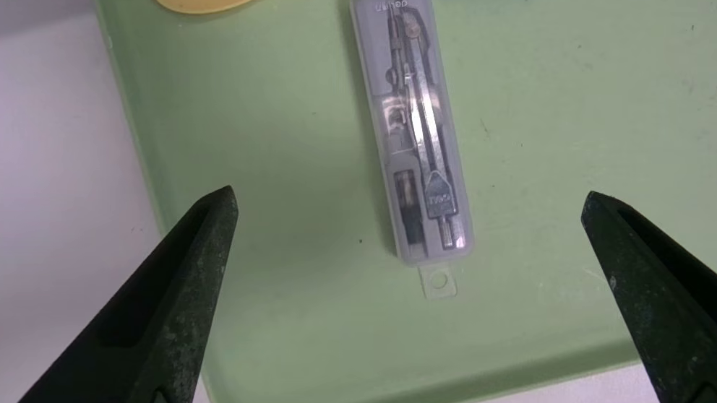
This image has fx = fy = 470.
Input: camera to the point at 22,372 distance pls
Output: 24 cm
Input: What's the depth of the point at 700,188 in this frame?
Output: 21 cm
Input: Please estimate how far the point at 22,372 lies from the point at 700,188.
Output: 35 cm
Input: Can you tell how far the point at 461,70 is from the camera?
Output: 22 cm
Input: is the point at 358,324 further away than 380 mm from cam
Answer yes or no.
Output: no
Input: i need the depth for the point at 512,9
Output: 22 cm
